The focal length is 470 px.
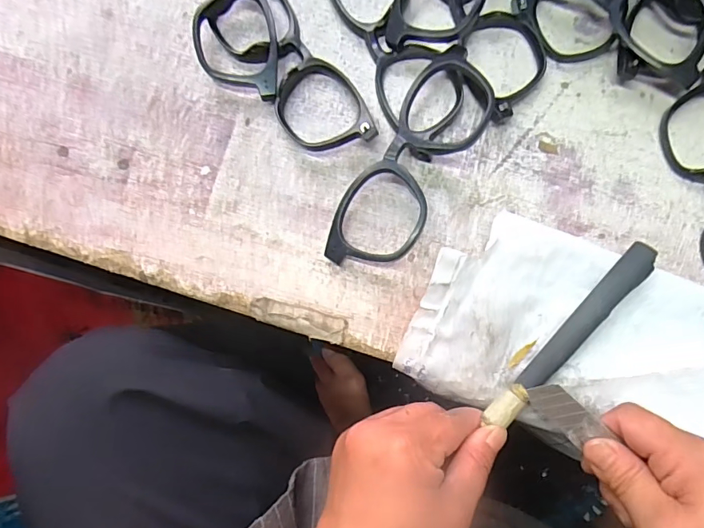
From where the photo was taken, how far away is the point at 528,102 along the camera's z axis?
281 mm

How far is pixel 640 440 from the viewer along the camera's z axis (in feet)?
0.670

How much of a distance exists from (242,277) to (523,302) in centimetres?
16.4

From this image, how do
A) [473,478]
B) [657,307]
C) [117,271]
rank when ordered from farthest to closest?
[117,271] > [657,307] > [473,478]

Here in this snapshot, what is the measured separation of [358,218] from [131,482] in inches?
7.24

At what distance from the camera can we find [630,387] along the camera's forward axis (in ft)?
0.797

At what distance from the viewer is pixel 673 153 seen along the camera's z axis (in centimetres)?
26.5

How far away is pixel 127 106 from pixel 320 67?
11.8cm

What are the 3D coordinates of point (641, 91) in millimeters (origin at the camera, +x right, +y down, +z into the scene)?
(173, -101, 275)

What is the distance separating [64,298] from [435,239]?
0.594 metres

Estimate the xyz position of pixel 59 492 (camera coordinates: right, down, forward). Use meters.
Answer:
(-0.143, 0.114, 0.233)

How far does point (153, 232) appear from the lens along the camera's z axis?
0.293 meters

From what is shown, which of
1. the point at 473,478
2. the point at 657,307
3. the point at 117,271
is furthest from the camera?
the point at 117,271

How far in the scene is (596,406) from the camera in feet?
0.804

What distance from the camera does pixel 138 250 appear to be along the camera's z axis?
29.2cm

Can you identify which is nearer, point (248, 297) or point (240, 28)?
point (248, 297)

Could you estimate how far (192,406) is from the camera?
9.86 inches

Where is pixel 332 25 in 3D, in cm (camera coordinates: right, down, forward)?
(-0.9, -14.1, 30.2)

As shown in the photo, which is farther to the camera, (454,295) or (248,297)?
(248,297)

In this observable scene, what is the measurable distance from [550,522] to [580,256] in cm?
26.0

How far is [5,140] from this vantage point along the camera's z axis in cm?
31.1

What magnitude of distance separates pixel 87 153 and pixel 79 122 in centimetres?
2.0
